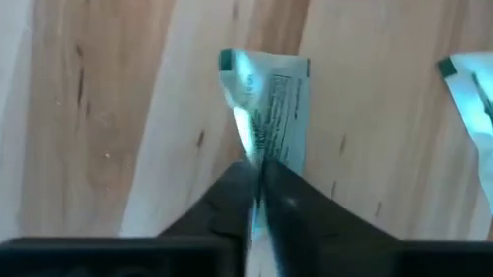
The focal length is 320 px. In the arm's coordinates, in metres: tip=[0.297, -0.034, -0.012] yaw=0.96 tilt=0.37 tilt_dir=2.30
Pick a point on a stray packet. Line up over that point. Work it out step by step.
Stray packet: pixel (484, 75)
Going straight down, the gripper lands at: (260, 176)
Error right in the picture: about 0.075 m
Error up in the picture: about 0.033 m
Picture right, in the arm's axes = (cos(yaw), sin(yaw)) = (cos(0.96), sin(0.96)) = (0.574, 0.819)
Picture up, in the arm's axes = (-sin(yaw), cos(yaw)) = (-0.819, 0.574)
Move = error right * picture right + error up * picture up = 0.075 * (0.574, 0.819) + 0.033 * (-0.819, 0.574) = (0.016, 0.080) m
Goal = tip + move = (0.297, -0.034) + (0.016, 0.080) = (0.313, 0.046) m
Distance to move = sqrt(0.016^2 + 0.080^2) = 0.082 m
Already lined up (within 0.02 m)? 0.082 >= 0.02, so no
